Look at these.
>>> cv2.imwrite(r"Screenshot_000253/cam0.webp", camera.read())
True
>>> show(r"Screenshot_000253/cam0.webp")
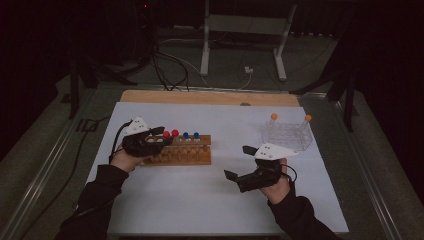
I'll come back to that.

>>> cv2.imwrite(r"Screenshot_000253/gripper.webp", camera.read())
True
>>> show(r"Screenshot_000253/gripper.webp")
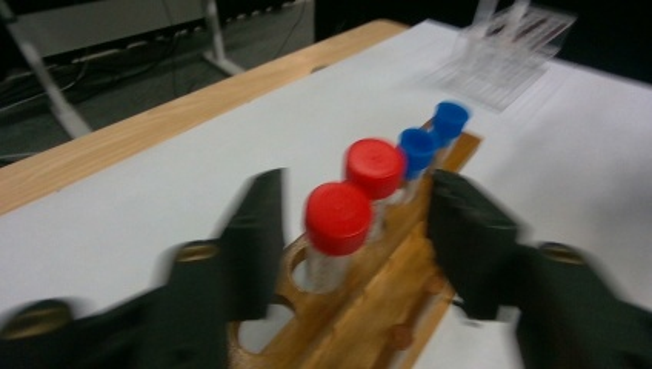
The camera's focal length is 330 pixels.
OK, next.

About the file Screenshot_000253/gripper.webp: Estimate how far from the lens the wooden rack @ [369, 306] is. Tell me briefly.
0.20 meters.
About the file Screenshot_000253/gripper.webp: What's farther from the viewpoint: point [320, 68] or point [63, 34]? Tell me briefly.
That's point [63, 34].
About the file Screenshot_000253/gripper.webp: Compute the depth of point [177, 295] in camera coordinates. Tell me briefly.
Roughly 0.06 meters.
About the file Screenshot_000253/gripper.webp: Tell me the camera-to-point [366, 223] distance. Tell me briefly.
0.10 meters, roughly.
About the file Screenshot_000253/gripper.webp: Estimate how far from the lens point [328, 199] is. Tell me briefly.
Close to 0.09 meters.
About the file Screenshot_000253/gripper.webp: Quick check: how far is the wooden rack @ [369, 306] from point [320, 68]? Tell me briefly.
Approximately 0.39 meters.
